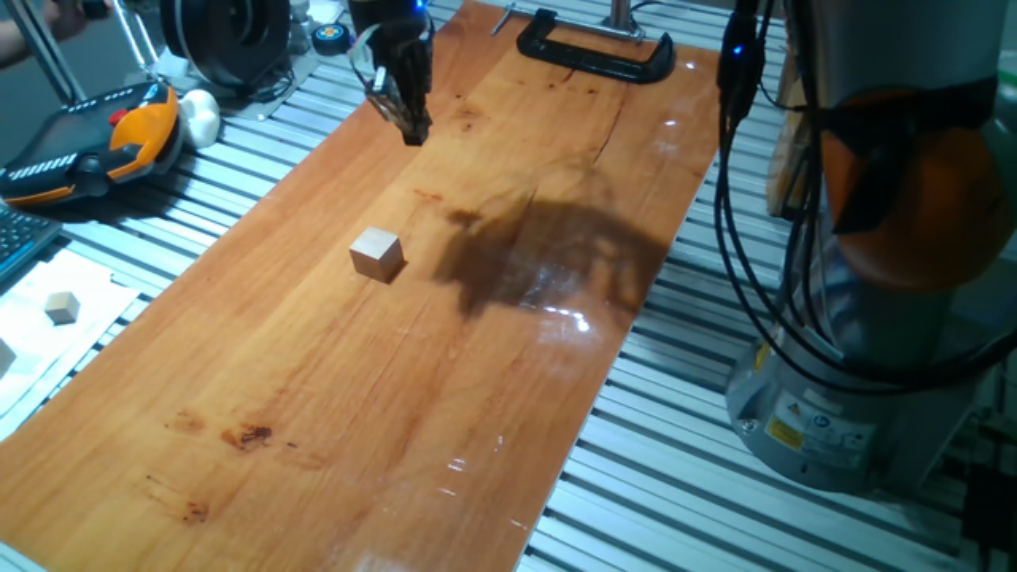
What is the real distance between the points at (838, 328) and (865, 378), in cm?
5.0
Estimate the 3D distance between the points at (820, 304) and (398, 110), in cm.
46.6
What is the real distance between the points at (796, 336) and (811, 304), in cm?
3.3
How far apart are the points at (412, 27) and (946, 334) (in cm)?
58.2
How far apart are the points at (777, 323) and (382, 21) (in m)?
0.491
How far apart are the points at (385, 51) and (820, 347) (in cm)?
51.3
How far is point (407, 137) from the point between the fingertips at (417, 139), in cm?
2.1
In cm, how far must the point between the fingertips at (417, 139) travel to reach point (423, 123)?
2.1
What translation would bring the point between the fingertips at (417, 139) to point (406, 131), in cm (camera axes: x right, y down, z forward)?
-0.9, -0.4, -2.7
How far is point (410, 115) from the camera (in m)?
0.811
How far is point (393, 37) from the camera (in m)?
0.737
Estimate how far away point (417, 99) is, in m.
0.826
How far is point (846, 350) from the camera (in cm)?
65.9
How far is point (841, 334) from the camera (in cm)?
66.2
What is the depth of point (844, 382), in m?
0.668
